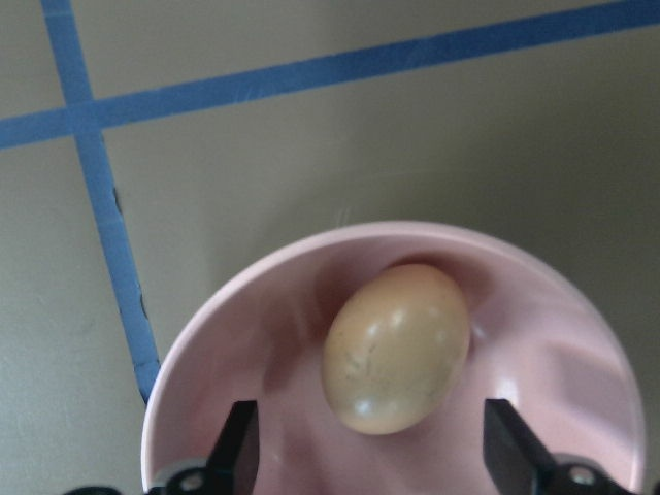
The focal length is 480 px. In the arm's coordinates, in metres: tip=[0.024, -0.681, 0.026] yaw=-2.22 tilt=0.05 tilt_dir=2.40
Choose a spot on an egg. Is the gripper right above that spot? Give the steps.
Egg: at (397, 349)
Spot straight below the gripper: (369, 420)
Gap right in the image ≈ 0.007 m
Gap up in the image ≈ 0.028 m
Image right, in the arm's axes = (cos(yaw), sin(yaw)) = (cos(-2.22), sin(-2.22)) = (-0.605, -0.797)
Image up, in the arm's axes = (-sin(yaw), cos(yaw)) = (0.797, -0.605)
Move = gap right * image right + gap up * image up = 0.007 * (-0.605, -0.797) + 0.028 * (0.797, -0.605) = (0.018, -0.023) m
Goal = tip + move = (0.024, -0.681) + (0.018, -0.023) = (0.042, -0.704) m
Distance to move = sqrt(0.018^2 + (-0.023)^2) = 0.029 m
Lined up (within 0.02 m)? 0.029 >= 0.02, so no
